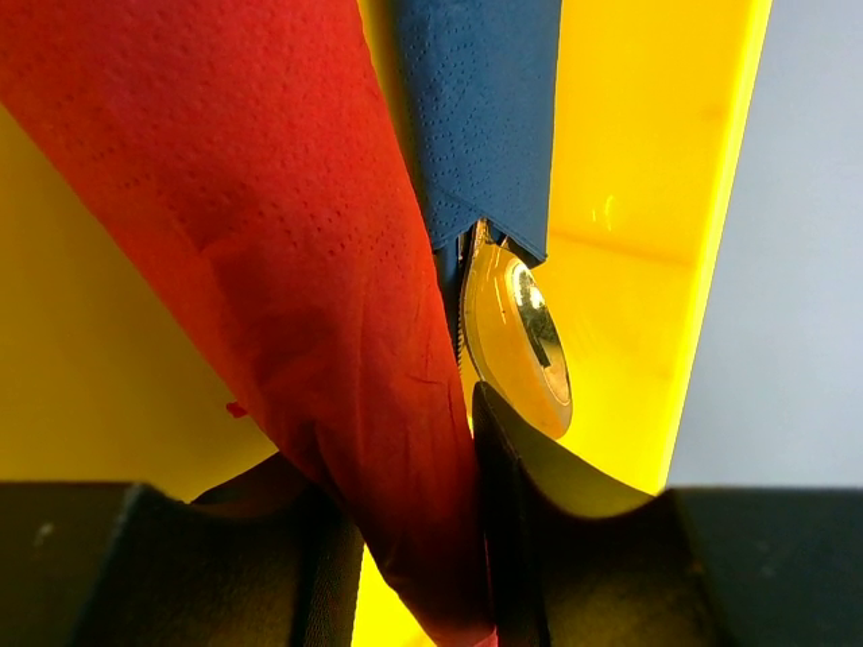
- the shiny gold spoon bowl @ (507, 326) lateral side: Right.
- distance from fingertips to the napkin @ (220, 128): 98 millimeters.
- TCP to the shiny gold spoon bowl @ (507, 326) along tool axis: 17 millimeters.
